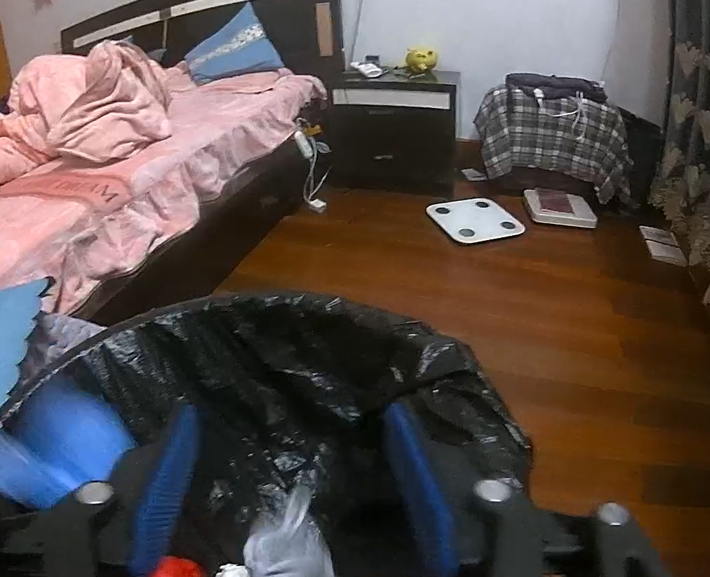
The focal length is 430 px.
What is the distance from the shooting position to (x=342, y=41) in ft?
5.72

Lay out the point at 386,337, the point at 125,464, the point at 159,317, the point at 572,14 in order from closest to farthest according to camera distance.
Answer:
the point at 125,464 → the point at 386,337 → the point at 159,317 → the point at 572,14

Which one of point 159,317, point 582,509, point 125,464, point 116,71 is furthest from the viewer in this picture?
point 116,71

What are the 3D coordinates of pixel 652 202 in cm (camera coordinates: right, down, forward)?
(127.5, -36.1, 148.0)

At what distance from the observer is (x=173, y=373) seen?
32.1 cm

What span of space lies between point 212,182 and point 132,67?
433mm

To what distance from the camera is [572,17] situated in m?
1.40

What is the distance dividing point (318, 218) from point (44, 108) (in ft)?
3.38

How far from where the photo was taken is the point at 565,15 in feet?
4.62

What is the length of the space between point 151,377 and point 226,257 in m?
1.00

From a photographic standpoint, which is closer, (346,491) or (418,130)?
(346,491)

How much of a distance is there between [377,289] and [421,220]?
1.454 ft

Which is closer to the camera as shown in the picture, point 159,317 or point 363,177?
point 159,317

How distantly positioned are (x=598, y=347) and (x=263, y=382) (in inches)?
38.39

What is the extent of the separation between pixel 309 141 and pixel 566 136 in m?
1.02

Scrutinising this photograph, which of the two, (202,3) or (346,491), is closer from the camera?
(346,491)

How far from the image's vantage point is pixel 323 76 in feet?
6.02

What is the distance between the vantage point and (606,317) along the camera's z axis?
1086mm

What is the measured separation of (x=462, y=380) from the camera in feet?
0.77

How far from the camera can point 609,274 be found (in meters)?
1.25

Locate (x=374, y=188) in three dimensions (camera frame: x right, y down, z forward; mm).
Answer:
(89, -416, 1772)

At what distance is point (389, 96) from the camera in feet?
5.00

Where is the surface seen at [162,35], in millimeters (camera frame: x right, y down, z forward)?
(-1001, -1410, 1898)
